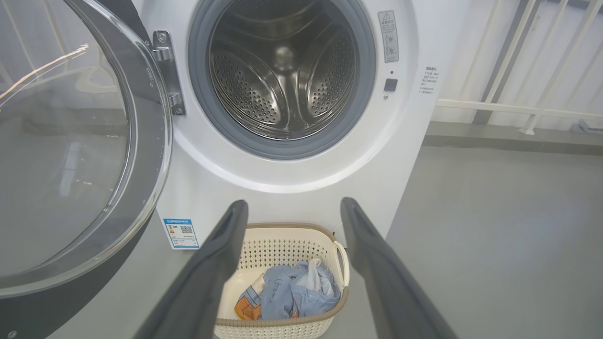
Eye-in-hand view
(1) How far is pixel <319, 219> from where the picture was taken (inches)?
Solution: 22.7in
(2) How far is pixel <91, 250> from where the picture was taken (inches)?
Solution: 8.4in
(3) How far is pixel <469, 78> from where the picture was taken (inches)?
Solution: 49.4in
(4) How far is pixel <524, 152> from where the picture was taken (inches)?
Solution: 50.8in
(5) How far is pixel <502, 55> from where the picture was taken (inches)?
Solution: 46.4in
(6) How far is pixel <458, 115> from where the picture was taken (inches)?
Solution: 57.4in
